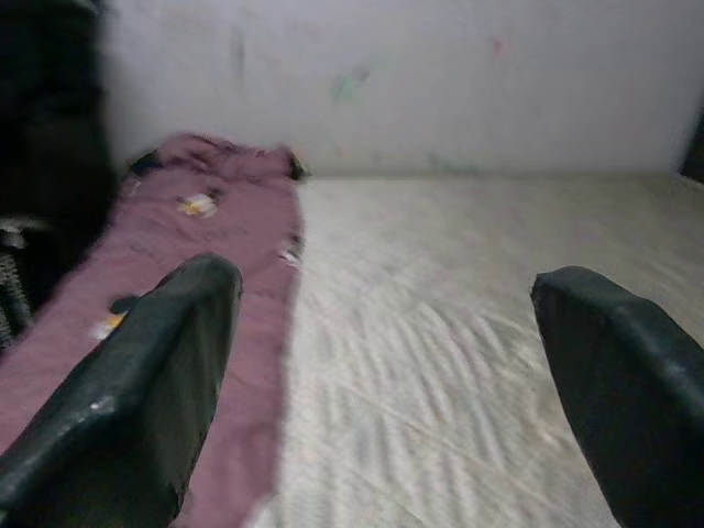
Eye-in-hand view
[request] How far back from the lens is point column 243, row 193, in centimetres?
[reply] It's roughly 115.2 centimetres from the lens.
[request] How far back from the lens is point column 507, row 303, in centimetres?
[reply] It's roughly 81.8 centimetres from the lens.
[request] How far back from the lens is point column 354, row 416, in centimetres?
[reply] It's roughly 58.7 centimetres from the lens.
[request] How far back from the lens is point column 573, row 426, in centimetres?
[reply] It's roughly 8.8 centimetres from the lens.
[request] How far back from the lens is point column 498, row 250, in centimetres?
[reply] It's roughly 99.8 centimetres from the lens.
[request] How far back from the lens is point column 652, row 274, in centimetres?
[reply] It's roughly 92.3 centimetres from the lens.
